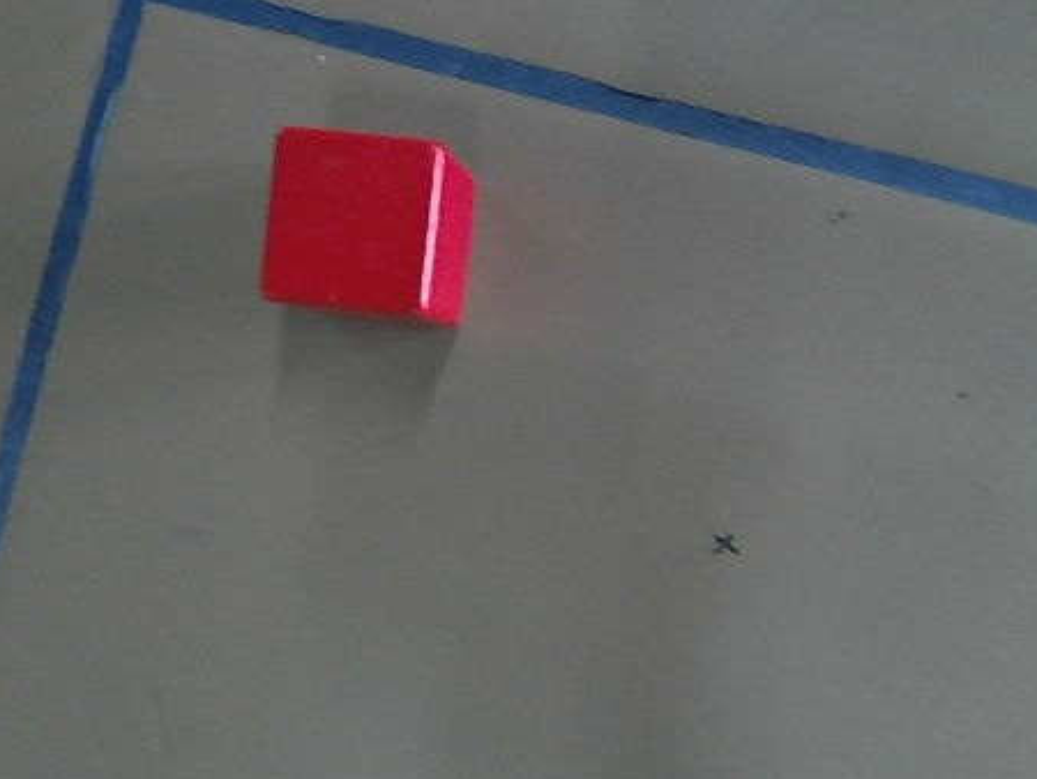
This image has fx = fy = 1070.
<question>How broad is the red block at (369, 227) in mm? No need to be exact.</question>
<answer>approximately 61 millimeters</answer>
